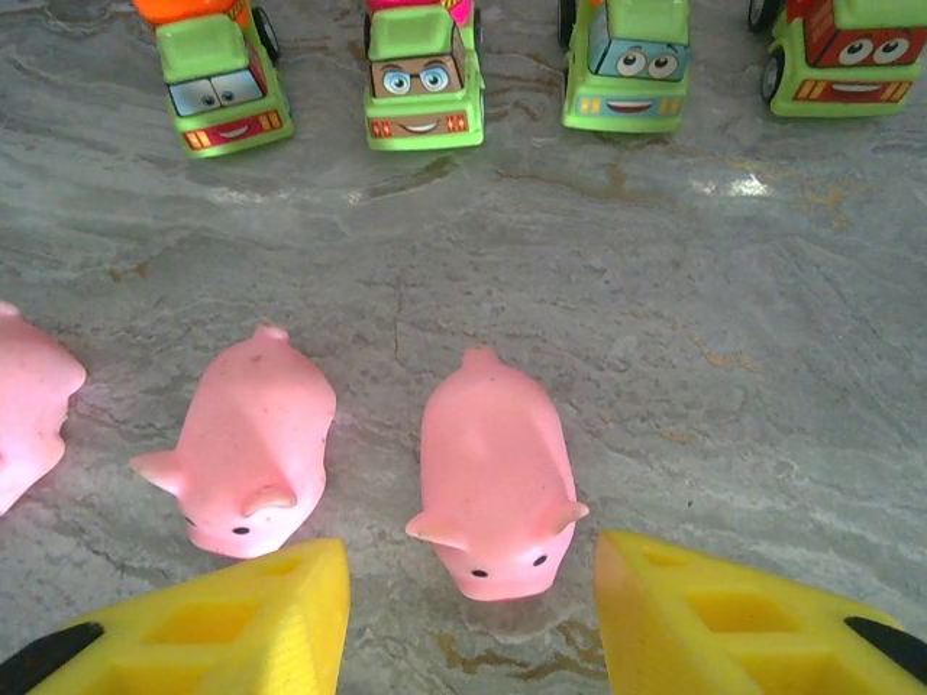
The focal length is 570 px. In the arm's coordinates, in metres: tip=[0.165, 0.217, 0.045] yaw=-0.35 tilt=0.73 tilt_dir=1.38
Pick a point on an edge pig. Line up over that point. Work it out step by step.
Edge pig: pixel (29, 393)
Spot straight below the gripper: (478, 557)
Error right in the picture: about -0.103 m
Error up in the picture: about 0.035 m
Picture right, in the arm's axes = (cos(yaw), sin(yaw)) = (cos(-0.35), sin(-0.35)) = (0.939, -0.343)
Picture up, in the arm's axes = (-sin(yaw), cos(yaw)) = (0.343, 0.939)
Move = error right * picture right + error up * picture up = -0.103 * (0.939, -0.343) + 0.035 * (0.343, 0.939) = (-0.085, 0.068) m
New position = tip + move = (0.165, 0.217) + (-0.085, 0.068) = (0.080, 0.285) m
Length of the move = sqrt((-0.085)^2 + 0.068^2) = 0.109 m
Lined up to begin with (within 0.02 m)? 0.109 >= 0.02, so no
